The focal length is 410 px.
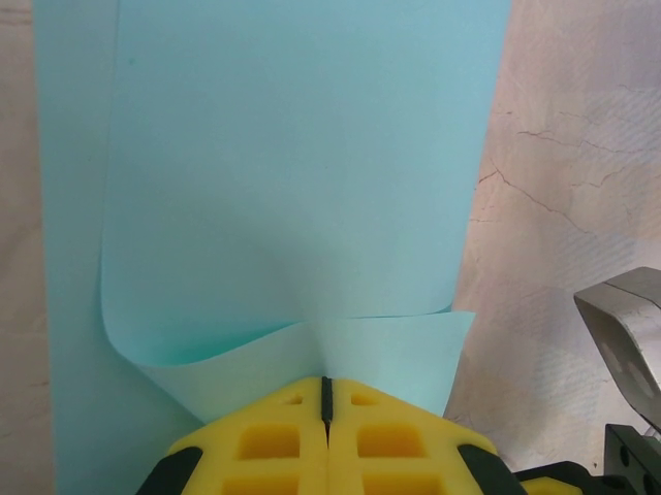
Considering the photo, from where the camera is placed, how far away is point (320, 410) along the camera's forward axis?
0.074 metres

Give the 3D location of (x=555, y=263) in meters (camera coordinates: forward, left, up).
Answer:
(0.167, -0.095, -0.006)

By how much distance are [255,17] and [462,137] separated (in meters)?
0.065

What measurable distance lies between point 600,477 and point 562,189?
101 millimetres

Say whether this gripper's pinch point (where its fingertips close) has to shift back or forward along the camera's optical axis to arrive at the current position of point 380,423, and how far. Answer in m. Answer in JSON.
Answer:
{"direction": "back", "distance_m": 0.022}

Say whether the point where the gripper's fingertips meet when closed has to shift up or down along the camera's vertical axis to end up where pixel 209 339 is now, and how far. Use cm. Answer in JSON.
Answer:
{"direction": "up", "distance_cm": 1.9}

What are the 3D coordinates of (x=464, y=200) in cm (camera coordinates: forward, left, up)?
(11.6, -4.0, 1.4)

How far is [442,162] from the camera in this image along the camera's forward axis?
106 millimetres

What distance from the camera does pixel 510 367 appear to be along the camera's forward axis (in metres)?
0.161

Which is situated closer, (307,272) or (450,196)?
(307,272)

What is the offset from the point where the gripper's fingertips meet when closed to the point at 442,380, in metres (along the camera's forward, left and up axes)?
(0.036, -0.037, -0.007)

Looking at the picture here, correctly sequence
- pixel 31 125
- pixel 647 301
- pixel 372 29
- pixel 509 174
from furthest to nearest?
1. pixel 509 174
2. pixel 647 301
3. pixel 372 29
4. pixel 31 125

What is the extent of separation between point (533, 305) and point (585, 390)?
117 mm

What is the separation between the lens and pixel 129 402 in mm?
67

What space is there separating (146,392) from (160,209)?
31 mm

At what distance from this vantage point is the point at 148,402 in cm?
6.9

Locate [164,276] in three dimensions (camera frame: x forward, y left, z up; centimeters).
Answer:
(6.6, 2.6, -0.5)

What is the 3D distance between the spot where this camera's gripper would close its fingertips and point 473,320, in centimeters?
6.5

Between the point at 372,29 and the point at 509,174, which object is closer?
the point at 372,29

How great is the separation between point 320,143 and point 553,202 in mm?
114

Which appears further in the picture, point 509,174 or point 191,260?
point 509,174

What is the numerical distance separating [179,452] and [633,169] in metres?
0.240

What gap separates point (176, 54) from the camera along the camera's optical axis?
6.0 centimetres

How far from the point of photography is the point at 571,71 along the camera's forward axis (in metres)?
0.140

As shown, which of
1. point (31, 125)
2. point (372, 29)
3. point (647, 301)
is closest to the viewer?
point (31, 125)

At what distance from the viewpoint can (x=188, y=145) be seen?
6.4 centimetres

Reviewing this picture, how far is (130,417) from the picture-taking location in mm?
68
